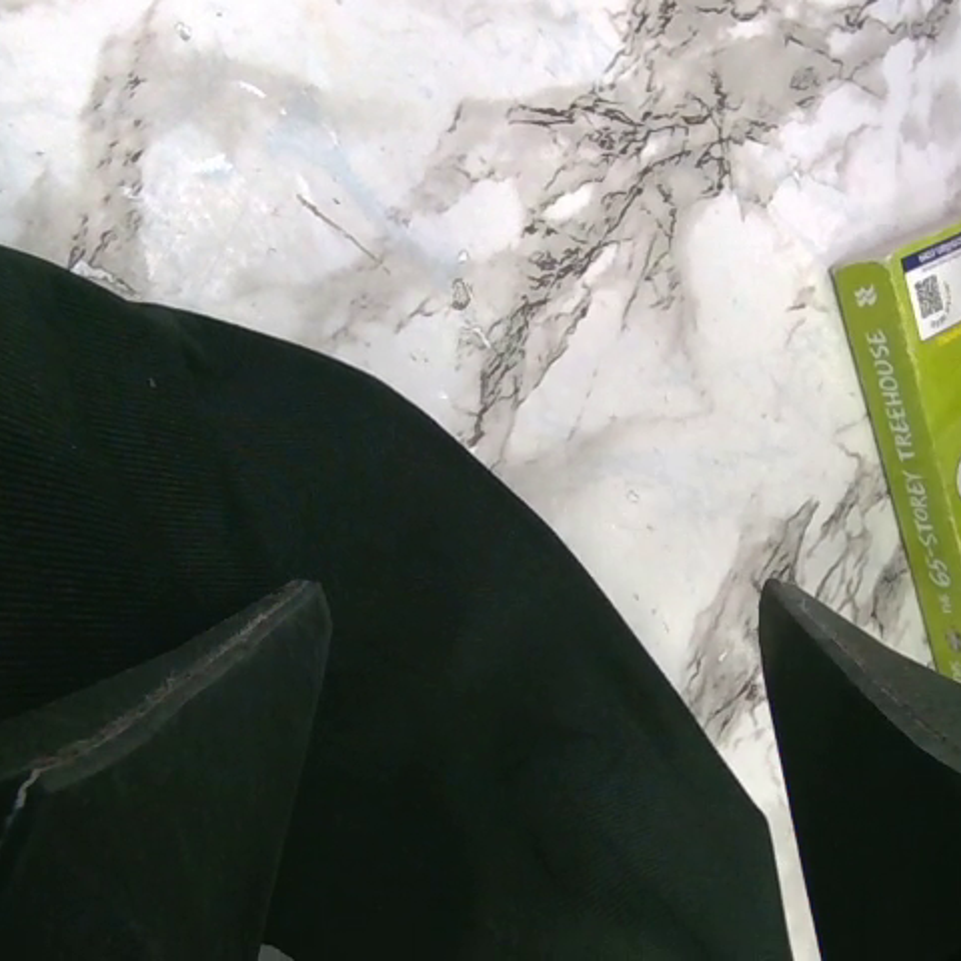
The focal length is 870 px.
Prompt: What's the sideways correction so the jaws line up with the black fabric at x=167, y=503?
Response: left by 63mm

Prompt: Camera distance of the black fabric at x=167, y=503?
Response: about 146mm

